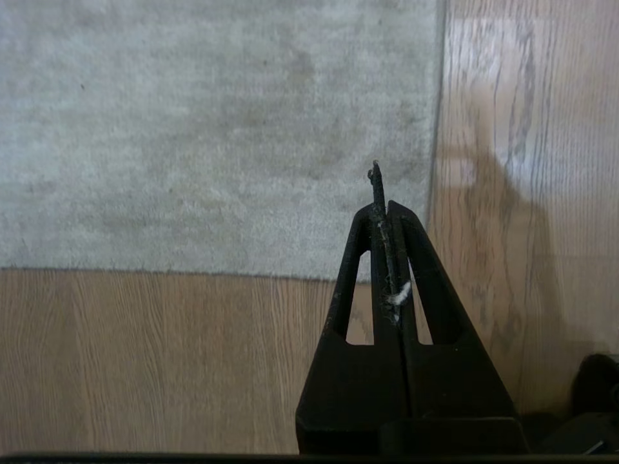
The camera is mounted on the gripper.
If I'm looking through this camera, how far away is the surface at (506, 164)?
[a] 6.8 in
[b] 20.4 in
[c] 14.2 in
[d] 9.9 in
b
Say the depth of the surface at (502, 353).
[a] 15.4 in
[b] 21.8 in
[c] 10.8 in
b
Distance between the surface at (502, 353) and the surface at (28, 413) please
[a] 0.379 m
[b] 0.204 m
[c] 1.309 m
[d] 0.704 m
d
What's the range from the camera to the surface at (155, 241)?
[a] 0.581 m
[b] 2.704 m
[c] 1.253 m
a
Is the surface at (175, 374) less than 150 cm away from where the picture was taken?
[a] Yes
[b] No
a
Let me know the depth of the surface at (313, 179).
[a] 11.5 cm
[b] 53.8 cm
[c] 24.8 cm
b
